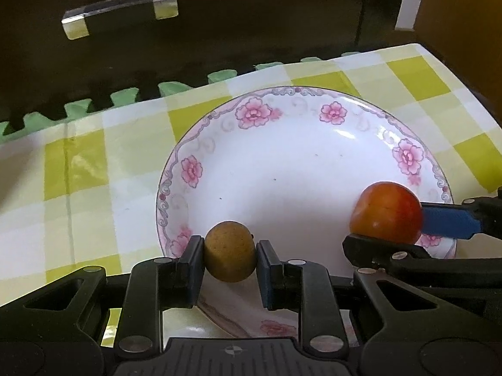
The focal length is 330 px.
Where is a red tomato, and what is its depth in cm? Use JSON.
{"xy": [386, 212], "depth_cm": 15.9}
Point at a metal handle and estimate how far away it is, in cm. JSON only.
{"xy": [124, 11], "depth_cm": 21.3}
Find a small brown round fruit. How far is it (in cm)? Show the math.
Location: (230, 249)
Opposite edges: (230, 221), (230, 282)
Size in pixels = 282 - 221 = 61 px
Actual size ~ 2.8 cm
Depth = focal length * actual size / size in pixels = 330 * 2.8 / 61 = 15.1 cm
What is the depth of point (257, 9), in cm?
25.7
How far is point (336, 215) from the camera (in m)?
0.203
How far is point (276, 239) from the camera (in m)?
0.195
